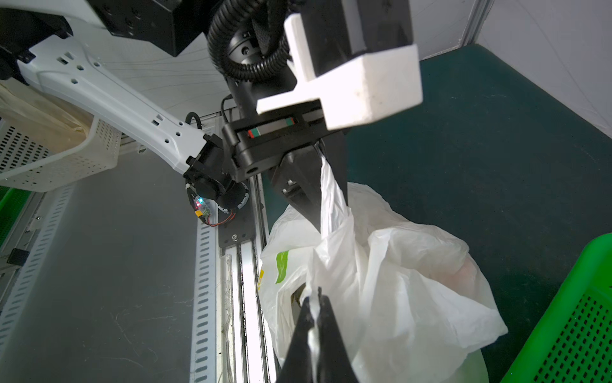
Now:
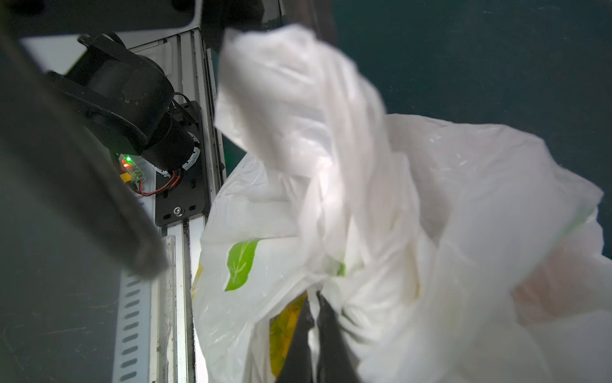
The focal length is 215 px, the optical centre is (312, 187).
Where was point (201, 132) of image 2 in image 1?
[249, 182]
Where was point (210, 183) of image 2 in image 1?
[255, 218]
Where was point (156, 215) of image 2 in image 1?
[219, 240]
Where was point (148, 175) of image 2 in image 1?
[213, 212]
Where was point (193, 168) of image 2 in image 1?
[244, 208]
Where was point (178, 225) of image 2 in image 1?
[233, 247]
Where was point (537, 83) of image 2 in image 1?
[489, 151]
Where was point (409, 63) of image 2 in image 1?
[396, 135]
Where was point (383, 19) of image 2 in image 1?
hidden
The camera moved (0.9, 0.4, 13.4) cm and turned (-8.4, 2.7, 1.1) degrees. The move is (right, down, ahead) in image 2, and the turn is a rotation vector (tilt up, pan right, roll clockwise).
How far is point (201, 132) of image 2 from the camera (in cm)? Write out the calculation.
Match in image 1: (249, 182)
Lens distortion: small
Without the rotation = (249, 182) rotated by (8.4, -2.7, -1.1) degrees = (236, 151)
Parallax in x = 236 - 201 = 35 px
Pixels from centre = 236 - 312 = -76 px
Depth = (focal length · move right - pixels from centre · move ahead) / parallax = (215 · 0.9 - (-76) · 13.4) / 35 = (193.5 - (-1018.4)) / 35 = 1211.9 / 35 = 34.6 cm
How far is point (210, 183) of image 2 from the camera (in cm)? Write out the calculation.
Match in image 1: (255, 218)
Lens distortion: small
Without the rotation = (255, 218) rotated by (8.4, -2.7, -1.1) degrees = (245, 188)
Parallax in x = 245 - 210 = 35 px
Pixels from centre = 245 - 312 = -67 px
Depth = (focal length · move right - pixels from centre · move ahead) / parallax = (215 · 0.9 - (-67) · 13.4) / 35 = (193.5 - (-897.8)) / 35 = 1091.3 / 35 = 31.2 cm
